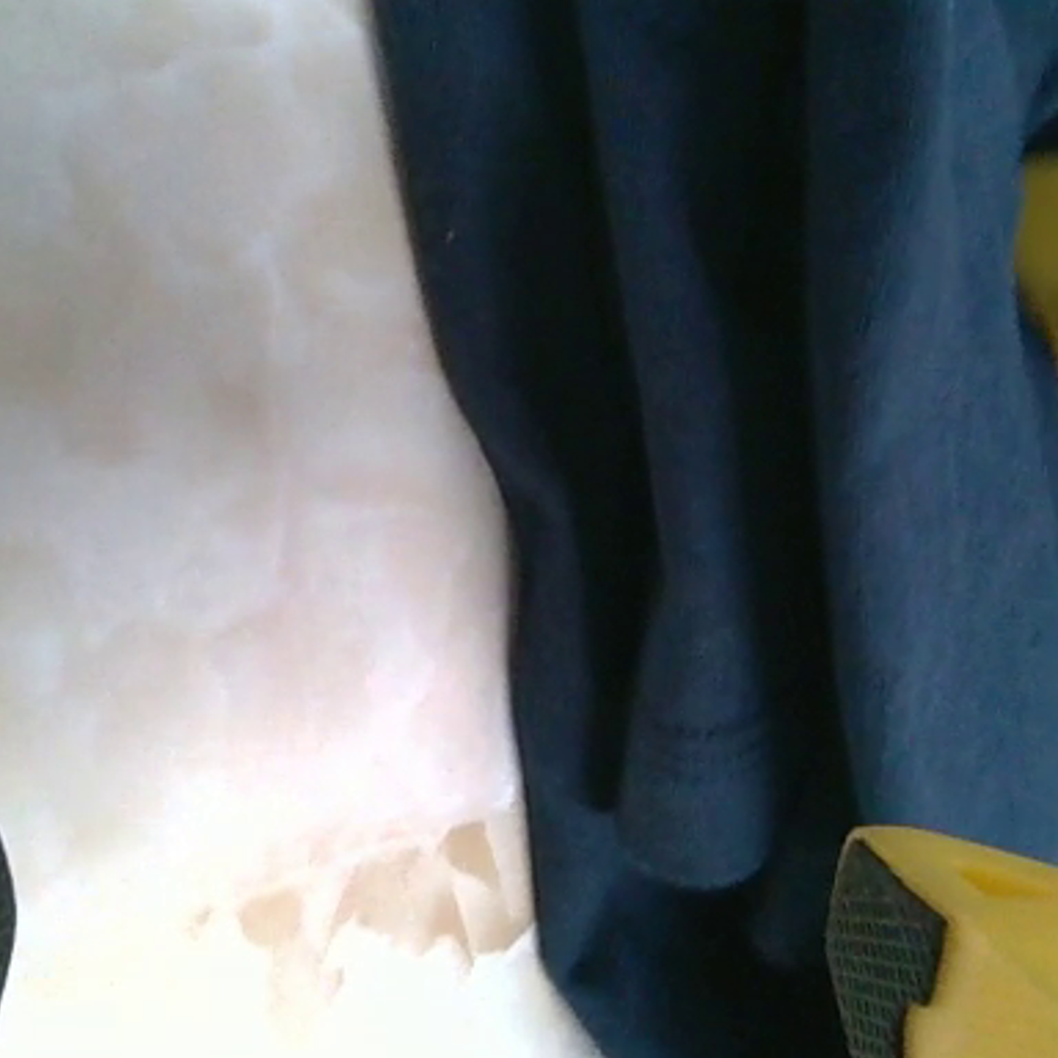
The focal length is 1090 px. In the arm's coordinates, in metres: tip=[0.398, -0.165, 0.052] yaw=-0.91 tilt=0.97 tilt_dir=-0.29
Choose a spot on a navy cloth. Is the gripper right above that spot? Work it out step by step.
Navy cloth: pixel (725, 70)
Where the gripper would land: (160, 803)
Error right in the picture ~ 0.056 m
Error up in the picture ~ 0.090 m
Picture right, in the arm's axes = (cos(yaw), sin(yaw)) = (cos(-0.91), sin(-0.91)) = (0.614, -0.790)
Picture up, in the arm's axes = (-sin(yaw), cos(yaw)) = (0.790, 0.614)
Move = error right * picture right + error up * picture up = 0.056 * (0.614, -0.790) + 0.090 * (0.790, 0.614) = (0.105, 0.011) m
Goal = tip + move = (0.398, -0.165) + (0.105, 0.011) = (0.503, -0.154) m
Distance to move = sqrt(0.105**2 + 0.011**2) = 0.106 m
Lined up (within 0.02 m)? 0.106 >= 0.02, so no
